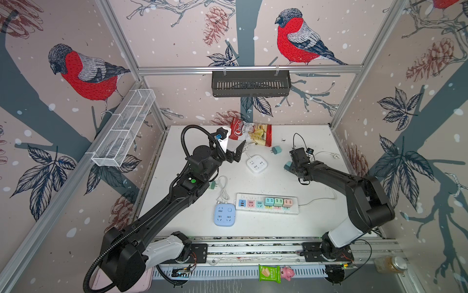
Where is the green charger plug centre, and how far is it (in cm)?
(278, 202), 81.9 cm
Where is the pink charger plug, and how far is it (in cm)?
(287, 203), 81.8 cm
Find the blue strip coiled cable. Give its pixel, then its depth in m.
(224, 196), 0.903 m
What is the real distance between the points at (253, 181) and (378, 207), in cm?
57.4
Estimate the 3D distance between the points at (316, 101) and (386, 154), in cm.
49.1
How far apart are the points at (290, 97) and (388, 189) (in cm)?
68.5
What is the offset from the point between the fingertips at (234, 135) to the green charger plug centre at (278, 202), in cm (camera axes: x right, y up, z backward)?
19.9, -30.5, -10.7
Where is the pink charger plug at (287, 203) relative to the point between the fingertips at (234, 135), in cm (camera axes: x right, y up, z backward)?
24.3, -30.7, -10.6
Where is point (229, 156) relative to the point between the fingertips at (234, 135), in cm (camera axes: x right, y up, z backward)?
-1.7, -7.9, 7.0
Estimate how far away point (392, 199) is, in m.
0.779
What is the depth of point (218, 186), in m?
0.949
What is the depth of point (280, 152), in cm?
108.1
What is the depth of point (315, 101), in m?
1.136
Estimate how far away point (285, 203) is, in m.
0.814
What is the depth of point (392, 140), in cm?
75.9
